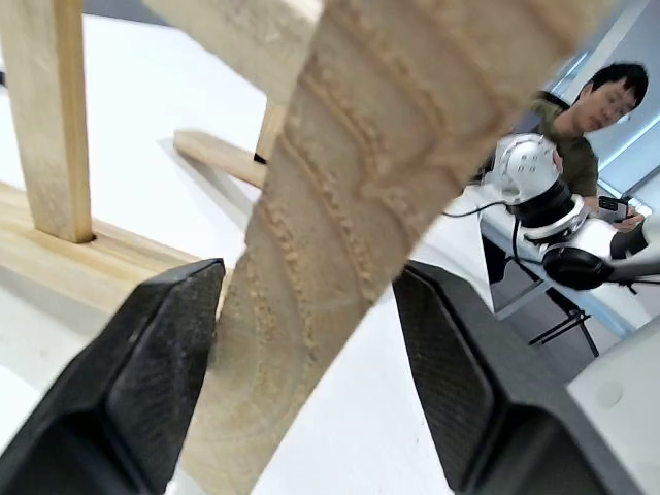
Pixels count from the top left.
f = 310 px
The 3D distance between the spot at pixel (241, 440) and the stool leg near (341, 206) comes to 0.08 m.
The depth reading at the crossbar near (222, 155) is 0.34 m.
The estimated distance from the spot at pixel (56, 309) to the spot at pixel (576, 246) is 0.54 m.
